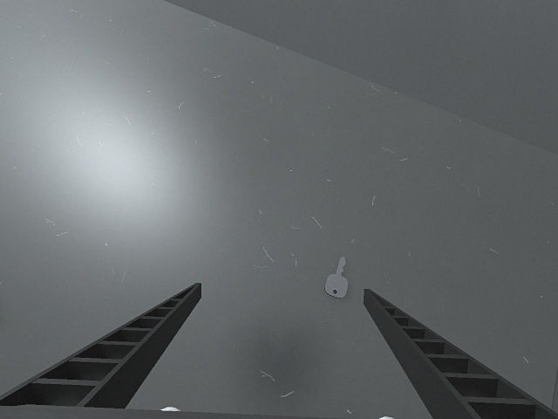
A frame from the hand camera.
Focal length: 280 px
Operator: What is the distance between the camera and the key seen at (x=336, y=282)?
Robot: 0.280 meters.
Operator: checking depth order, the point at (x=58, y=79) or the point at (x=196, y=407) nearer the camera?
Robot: The point at (x=196, y=407).
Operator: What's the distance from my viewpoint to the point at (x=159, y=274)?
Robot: 0.287 meters.
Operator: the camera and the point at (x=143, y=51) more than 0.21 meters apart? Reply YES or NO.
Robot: YES.
